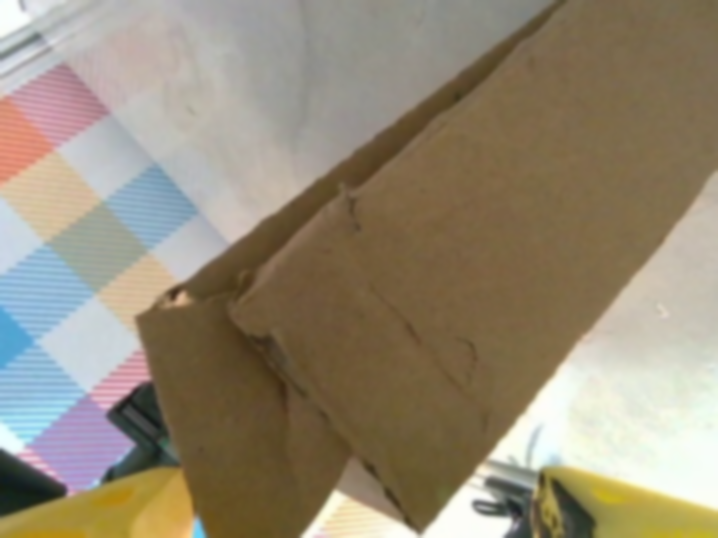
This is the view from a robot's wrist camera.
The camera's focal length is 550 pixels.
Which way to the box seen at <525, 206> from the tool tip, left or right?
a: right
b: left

a: right

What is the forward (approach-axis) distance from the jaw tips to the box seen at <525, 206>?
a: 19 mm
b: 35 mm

b: 35 mm

